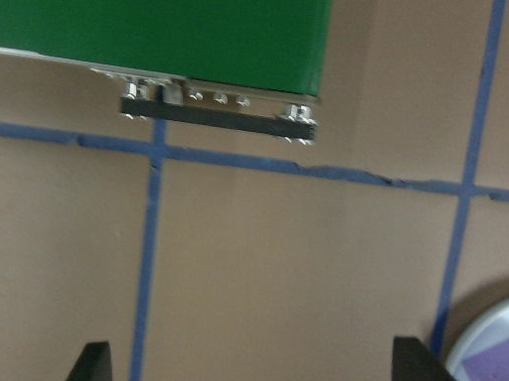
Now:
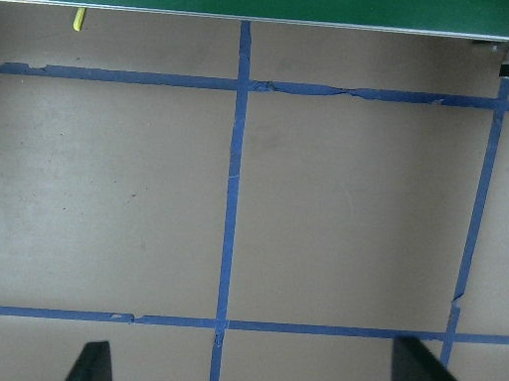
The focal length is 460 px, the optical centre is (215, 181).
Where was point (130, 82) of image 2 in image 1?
out of view
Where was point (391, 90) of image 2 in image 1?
[12, 124]
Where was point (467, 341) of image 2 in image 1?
out of view
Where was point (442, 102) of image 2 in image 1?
[81, 143]
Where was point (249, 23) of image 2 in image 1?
out of view
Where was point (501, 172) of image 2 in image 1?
[166, 234]
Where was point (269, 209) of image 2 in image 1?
out of view
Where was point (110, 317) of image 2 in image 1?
out of view
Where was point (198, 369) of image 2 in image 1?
out of view
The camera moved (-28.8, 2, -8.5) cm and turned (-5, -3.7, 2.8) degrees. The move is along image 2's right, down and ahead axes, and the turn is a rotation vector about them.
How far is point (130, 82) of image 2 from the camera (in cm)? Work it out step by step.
Match in image 1: out of view, so can't triangulate
Depth ≈ 41.6 cm
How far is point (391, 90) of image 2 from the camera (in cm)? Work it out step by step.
Match in image 1: (12, 124)
Lens distortion: small
Without the rotation = (12, 124) rotated by (5, 3.7, -2.8) degrees = (41, 94)
Disparity in x = 41 − 391 = -350 px
Pixels from centre = 41 − 215 = -174 px
Depth = (focal length × move right − pixels from centre × move ahead) / disparity = (460 × (-28.8) − (-174) × (-8.5)) / (-350) = (-13248 − 1479) / (-350) = -14727 / (-350) = 42.1 cm
